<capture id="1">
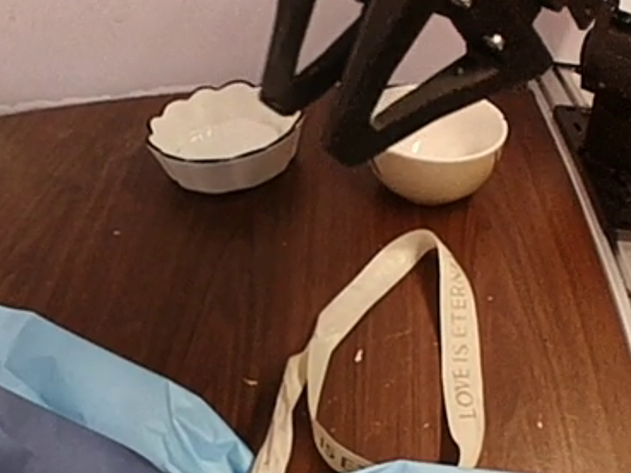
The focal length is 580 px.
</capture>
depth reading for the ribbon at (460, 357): 34.1 cm
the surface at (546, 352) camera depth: 34.2 cm
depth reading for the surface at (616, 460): 28.1 cm
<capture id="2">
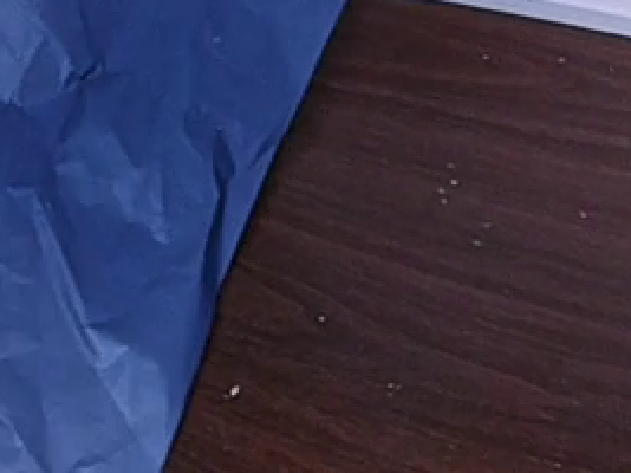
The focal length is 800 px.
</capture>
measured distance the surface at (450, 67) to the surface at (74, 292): 25.0 cm
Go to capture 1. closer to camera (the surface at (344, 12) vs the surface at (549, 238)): the surface at (549, 238)
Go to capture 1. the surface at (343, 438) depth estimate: 30.6 cm
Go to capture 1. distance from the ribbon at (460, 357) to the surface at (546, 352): 5.8 cm
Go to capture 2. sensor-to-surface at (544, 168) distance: 40.3 cm
